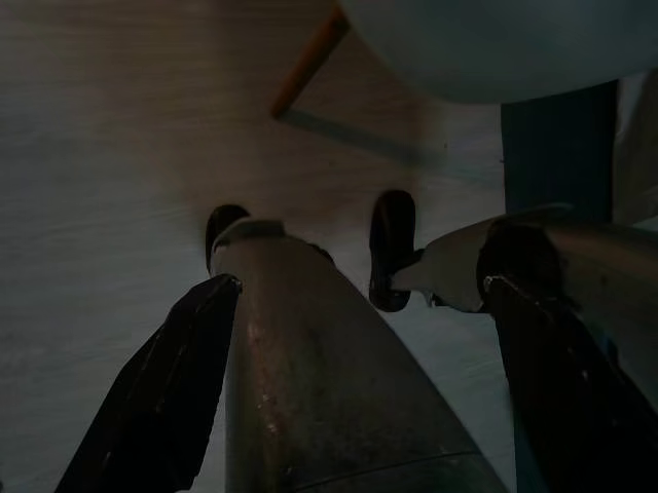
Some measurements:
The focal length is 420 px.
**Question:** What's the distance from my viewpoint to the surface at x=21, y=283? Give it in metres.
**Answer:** 0.520m

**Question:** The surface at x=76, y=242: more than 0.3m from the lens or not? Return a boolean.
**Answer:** True

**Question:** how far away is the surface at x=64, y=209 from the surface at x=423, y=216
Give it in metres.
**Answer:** 0.482m

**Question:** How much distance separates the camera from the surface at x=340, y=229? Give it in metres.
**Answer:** 0.606m

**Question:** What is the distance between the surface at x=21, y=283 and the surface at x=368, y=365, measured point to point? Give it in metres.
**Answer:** 0.555m

